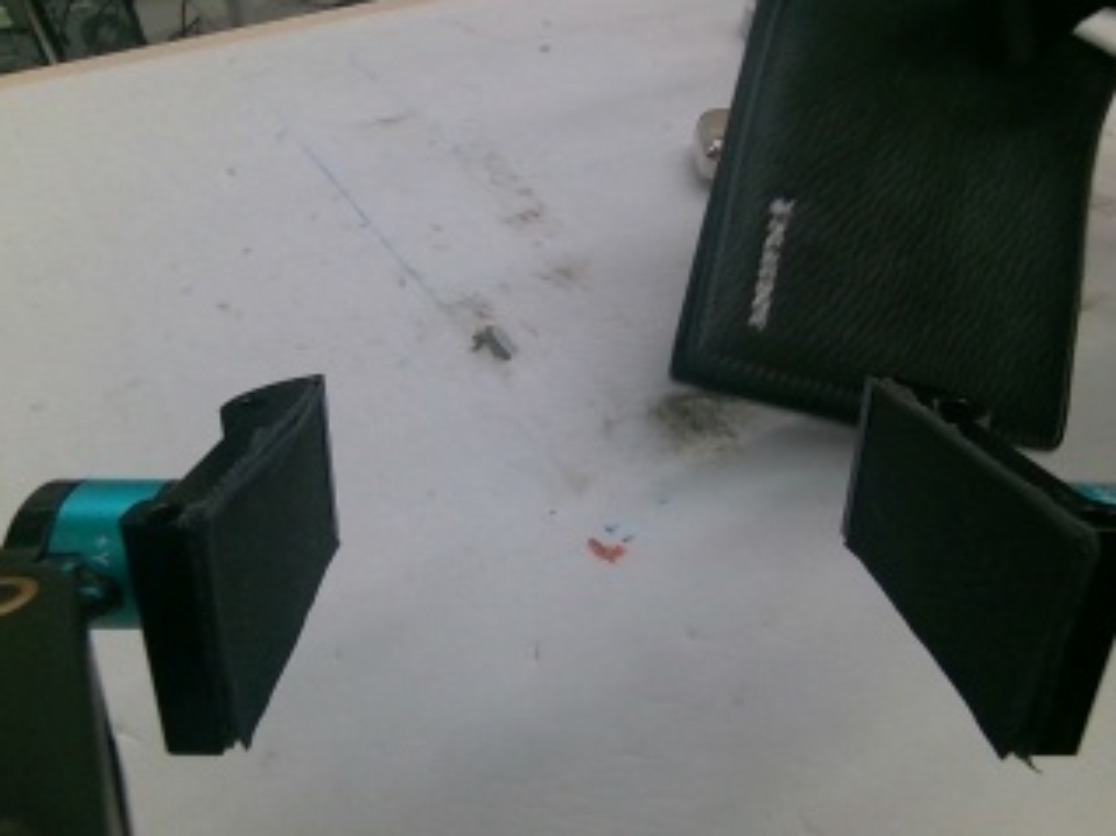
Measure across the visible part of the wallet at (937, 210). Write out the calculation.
Actual span ≈ 9.9 cm
Opposite edges: (719, 176), (1081, 233)
Span in the image = √((1081 − 719)² + (233 − 176)²) = 366 px
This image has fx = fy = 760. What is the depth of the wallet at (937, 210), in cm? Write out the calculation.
Depth = focal length × actual span ÷ span in the image = 760 × 9.9 ÷ 366 = 20.6 cm
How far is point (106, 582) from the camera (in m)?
0.077
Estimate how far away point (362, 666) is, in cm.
16.7
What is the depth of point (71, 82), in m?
0.368
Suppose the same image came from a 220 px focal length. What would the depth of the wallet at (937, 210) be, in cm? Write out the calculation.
Depth = focal length × actual span ÷ span in the image = 220 × 9.9 ÷ 366 = 6.0 cm
